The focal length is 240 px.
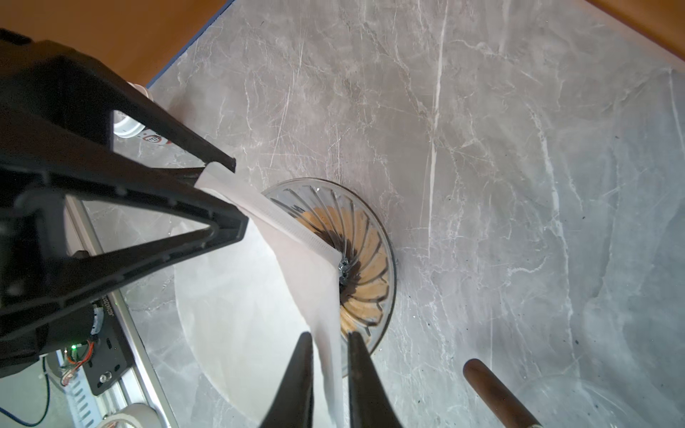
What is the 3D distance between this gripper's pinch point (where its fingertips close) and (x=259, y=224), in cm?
6.1

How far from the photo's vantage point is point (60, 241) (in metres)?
0.079

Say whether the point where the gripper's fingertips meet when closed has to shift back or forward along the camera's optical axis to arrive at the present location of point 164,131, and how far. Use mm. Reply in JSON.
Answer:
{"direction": "forward", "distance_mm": 29}

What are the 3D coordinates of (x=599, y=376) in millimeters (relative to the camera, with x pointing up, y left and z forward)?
(-152, -254, 230)

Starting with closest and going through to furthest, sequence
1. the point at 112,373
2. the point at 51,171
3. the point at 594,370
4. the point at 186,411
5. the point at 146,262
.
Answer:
1. the point at 51,171
2. the point at 146,262
3. the point at 594,370
4. the point at 186,411
5. the point at 112,373

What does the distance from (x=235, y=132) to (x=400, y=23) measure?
0.922 ft

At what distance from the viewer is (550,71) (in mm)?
284

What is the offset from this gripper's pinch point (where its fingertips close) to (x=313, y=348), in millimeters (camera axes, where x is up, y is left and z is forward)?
(1, 7, -5)

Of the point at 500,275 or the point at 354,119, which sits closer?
the point at 500,275

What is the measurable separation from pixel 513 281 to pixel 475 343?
0.245 ft

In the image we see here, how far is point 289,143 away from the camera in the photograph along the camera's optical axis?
0.345m

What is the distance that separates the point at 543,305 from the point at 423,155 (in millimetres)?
195

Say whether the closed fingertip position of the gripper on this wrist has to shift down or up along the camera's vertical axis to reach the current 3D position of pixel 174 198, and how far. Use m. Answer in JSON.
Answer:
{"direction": "up", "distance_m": 0.053}

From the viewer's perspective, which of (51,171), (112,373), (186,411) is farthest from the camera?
(112,373)

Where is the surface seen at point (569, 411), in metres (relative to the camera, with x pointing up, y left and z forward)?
(-0.184, -0.226, 0.231)

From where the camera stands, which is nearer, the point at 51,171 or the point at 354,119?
the point at 51,171

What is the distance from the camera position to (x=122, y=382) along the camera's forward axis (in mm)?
341

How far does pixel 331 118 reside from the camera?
33.6cm

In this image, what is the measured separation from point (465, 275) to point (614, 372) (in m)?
0.147

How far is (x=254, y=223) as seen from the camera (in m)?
0.118

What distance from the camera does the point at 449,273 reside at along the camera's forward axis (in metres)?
0.272

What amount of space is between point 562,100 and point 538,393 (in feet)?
0.976

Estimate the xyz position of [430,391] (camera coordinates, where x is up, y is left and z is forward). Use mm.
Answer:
(-186, -103, 258)

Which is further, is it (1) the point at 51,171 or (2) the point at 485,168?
(2) the point at 485,168

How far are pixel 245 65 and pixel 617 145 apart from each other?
1.600ft

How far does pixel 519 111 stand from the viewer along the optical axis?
0.285 metres

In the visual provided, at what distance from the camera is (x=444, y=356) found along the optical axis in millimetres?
260
